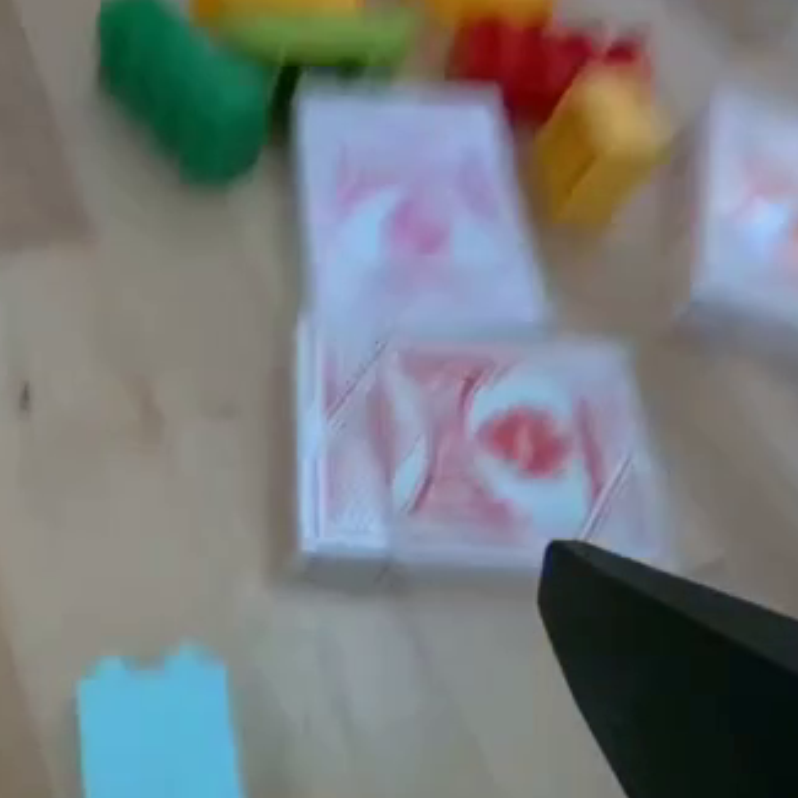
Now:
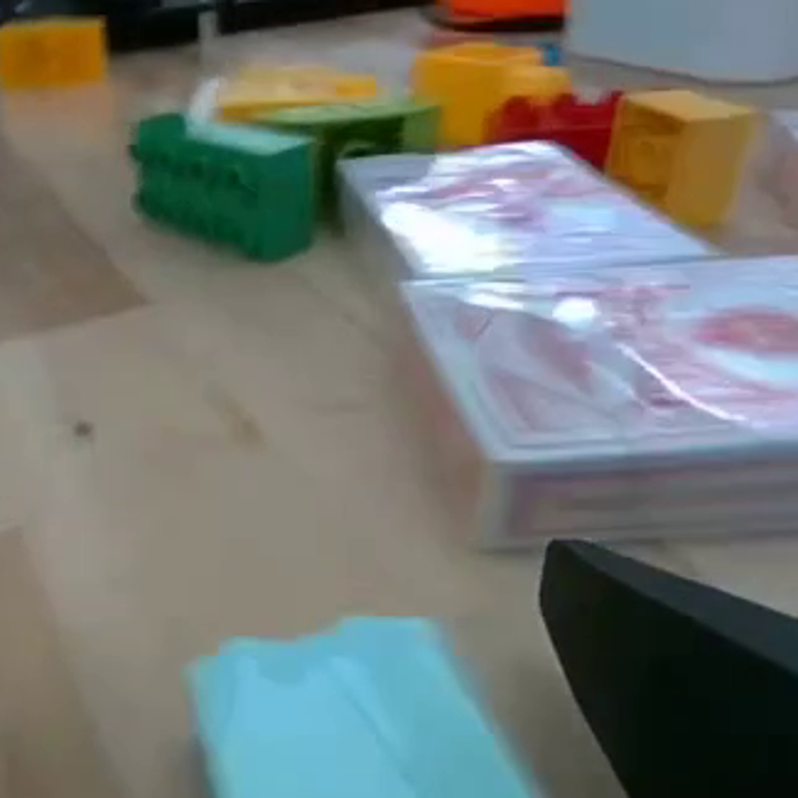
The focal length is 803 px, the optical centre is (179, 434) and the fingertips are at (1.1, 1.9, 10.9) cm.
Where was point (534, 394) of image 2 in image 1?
[351, 477]
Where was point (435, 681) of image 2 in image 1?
[217, 726]
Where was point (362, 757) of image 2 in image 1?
[168, 778]
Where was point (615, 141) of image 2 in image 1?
[552, 122]
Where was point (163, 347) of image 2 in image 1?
[99, 297]
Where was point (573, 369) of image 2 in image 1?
[387, 454]
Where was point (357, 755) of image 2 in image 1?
[168, 770]
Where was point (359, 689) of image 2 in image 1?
[179, 725]
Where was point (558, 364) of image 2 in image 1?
[380, 446]
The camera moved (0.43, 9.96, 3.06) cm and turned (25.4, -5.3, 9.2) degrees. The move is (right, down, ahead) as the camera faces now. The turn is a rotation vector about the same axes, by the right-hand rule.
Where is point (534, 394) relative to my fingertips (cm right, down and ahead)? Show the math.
In image 1: (351, 477)
Lens distortion: small
With the camera's turn undone = (351, 477) rotated by (-25.4, 5.3, -9.2) degrees = (496, 833)
Shift in y = 833 - 394 = 439 px
Pixels from centre = 833 - 434 = 399 px
Depth = (focal length * move down - pixels from centre * move ahead) / shift = (803 * 9.96 - 399 * 3.06) / 439 = (7997.88 - 1220.94) / 439 = 6776.94 / 439 = 15.4 cm
Right of the camera = (x - centre x) * depth / focal length = (534 - 179) * 15.4 / 803 = 6.8 cm
Down from the camera = (y - centre y) * depth / focal length = (394 - 434) * 15.4 / 803 = -0.8 cm
From the fingertips = (right, down, depth) - fingertips = (6.8, -0.8, 15.4) - (1.1, 1.9, 10.9) = (5.7, -2.7, 4.5) cm
Between the fingers? no
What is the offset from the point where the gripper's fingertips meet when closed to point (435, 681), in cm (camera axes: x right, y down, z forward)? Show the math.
In image 1: (217, 726)
Lens distortion: small
With the camera's turn undone = (217, 726) rotated by (-25.4, 5.3, -9.2) degrees = (417, 1232)
Shift in y = 1232 - 681 = 551 px
Pixels from centre = 1232 - 434 = 798 px
Depth = (focal length * move down - pixels from centre * move ahead) / shift = (803 * 9.96 - 798 * 3.06) / 551 = (7997.88 - 2441.88) / 551 = 5556 / 551 = 10.1 cm
Right of the camera = (x - centre x) * depth / focal length = (435 - 179) * 10.1 / 803 = 3.2 cm
Down from the camera = (y - centre y) * depth / focal length = (681 - 434) * 10.1 / 803 = 3.1 cm
From the fingertips = (right, down, depth) - fingertips = (3.2, 3.1, 10.1) - (1.1, 1.9, 10.9) = (2.1, 1.2, -0.8) cm
Between the fingers? maybe
